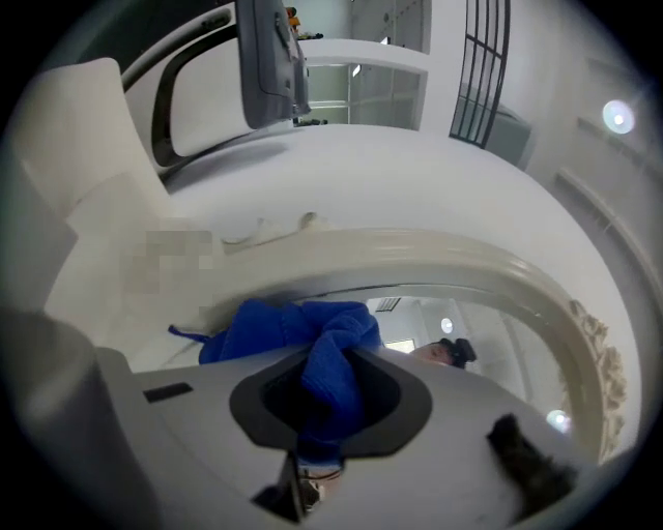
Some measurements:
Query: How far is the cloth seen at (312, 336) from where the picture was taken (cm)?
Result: 10.1 cm
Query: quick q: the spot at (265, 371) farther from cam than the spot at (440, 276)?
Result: no
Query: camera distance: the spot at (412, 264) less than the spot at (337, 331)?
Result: no
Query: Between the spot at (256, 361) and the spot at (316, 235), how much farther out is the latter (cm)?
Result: 7.4 cm
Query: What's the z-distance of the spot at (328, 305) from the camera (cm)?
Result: 10.9 cm
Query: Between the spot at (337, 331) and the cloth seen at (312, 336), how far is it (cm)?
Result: 2.0 cm
